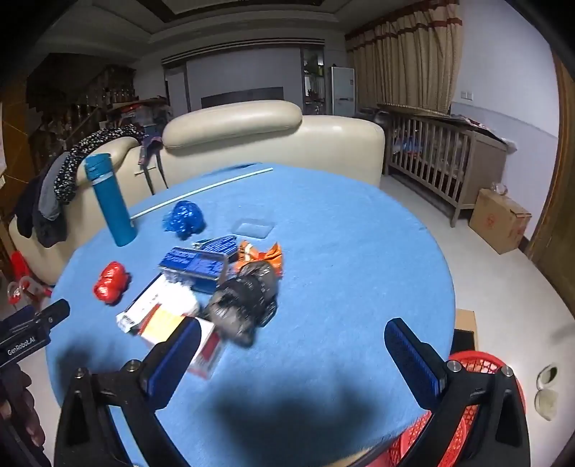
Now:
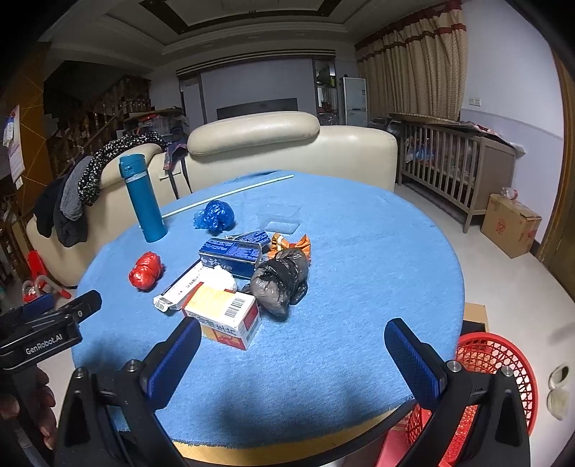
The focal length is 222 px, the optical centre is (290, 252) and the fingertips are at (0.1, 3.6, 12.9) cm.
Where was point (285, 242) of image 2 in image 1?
[254, 251]
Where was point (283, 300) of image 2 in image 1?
[245, 329]
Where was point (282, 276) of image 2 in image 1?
[244, 299]
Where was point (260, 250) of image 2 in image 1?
[225, 262]
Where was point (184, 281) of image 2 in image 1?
[147, 297]
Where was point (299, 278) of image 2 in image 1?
[266, 298]
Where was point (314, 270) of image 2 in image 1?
[286, 283]
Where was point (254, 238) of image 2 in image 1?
[221, 246]
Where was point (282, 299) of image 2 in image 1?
[244, 327]
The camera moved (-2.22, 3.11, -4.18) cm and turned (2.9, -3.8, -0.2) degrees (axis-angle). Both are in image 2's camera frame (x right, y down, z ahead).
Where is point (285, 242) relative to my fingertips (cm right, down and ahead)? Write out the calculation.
Same point in image 1: (254, 251)
Lens distortion: small
Without the rotation = (254, 251) rotated by (-2.9, 3.8, 0.2) degrees = (269, 262)
Parallax in y = 262 - 242 = 20 px
Pixels from centre = 262 - 252 = 10 px
Depth = (focal length * move down - pixels from centre * move ahead) / parallax = (222 * 3.11 - 10 * (-4.18)) / 20 = (690.42 - (-41.8)) / 20 = 732.22 / 20 = 36.6 cm
Right of the camera = (x - centre x) * depth / focal length = (285 - 290) * 36.6 / 222 = -0.8 cm
Down from the camera = (y - centre y) * depth / focal length = (242 - 252) * 36.6 / 222 = -1.6 cm
Offset = (right, down, depth) - fingertips = (-0.8, -1.6, 36.6) - (0.1, 3.6, 12.9) = (-0.9, -5.2, 23.7) cm
Would closing now pinch that exact spot? no
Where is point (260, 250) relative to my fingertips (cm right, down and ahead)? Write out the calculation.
Same point in image 1: (225, 262)
Lens distortion: small
Without the rotation = (225, 262) rotated by (-2.9, 3.8, 0.2) degrees = (240, 273)
Parallax in y = 273 - 250 = 23 px
Pixels from centre = 273 - 252 = 21 px
Depth = (focal length * move down - pixels from centre * move ahead) / parallax = (222 * 3.11 - 21 * (-4.18)) / 23 = (690.42 - (-87.78)) / 23 = 778.2 / 23 = 33.8 cm
Right of the camera ~ -4.7 cm
Down from the camera ~ -0.2 cm
Offset = (right, down, depth) - fingertips = (-4.7, -0.2, 33.8) - (0.1, 3.6, 12.9) = (-4.8, -3.8, 20.9) cm
Would closing now pinch that exact spot? no
